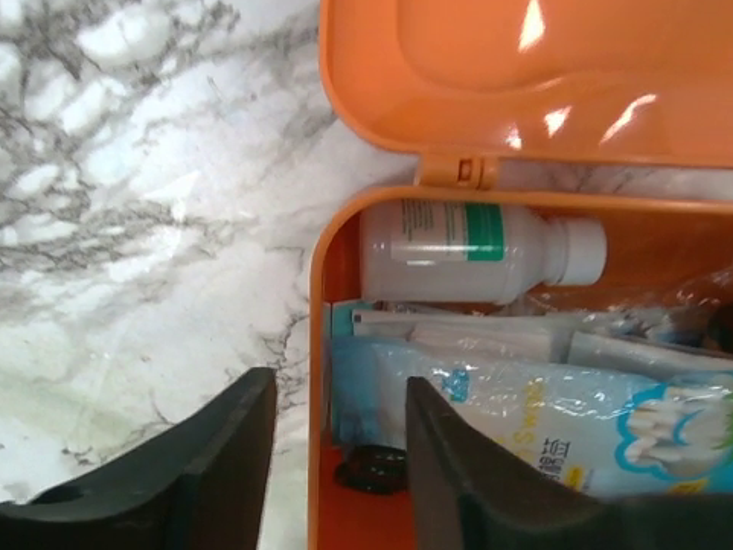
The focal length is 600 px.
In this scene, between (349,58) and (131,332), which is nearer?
(349,58)

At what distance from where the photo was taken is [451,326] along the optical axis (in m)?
0.25

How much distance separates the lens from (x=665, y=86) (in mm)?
178

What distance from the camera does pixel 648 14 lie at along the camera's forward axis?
182mm

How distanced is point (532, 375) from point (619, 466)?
0.182 ft

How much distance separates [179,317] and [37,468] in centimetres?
11.1

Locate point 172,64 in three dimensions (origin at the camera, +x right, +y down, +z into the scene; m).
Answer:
(-0.084, -0.091, 0.263)

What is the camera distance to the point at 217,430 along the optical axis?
0.329 feet

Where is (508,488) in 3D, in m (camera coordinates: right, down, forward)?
(0.018, 0.028, 0.076)

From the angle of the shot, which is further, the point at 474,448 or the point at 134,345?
the point at 134,345

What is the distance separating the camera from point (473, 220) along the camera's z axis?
241 mm

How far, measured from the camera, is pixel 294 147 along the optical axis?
10.68 inches

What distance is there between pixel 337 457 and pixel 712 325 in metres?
0.17

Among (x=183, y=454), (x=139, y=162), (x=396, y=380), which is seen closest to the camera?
(x=183, y=454)

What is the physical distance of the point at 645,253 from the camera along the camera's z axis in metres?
0.28

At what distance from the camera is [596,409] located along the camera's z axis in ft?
0.76

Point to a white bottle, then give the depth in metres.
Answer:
[479,249], 0.238 metres

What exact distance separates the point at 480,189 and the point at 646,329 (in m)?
0.17

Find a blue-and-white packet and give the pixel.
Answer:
[631,424]
